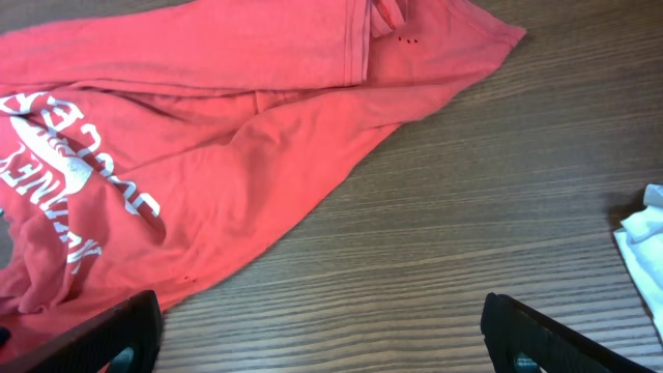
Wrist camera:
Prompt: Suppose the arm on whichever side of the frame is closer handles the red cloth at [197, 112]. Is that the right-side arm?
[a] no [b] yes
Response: [a]

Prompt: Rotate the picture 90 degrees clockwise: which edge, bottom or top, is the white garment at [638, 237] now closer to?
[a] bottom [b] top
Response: [a]

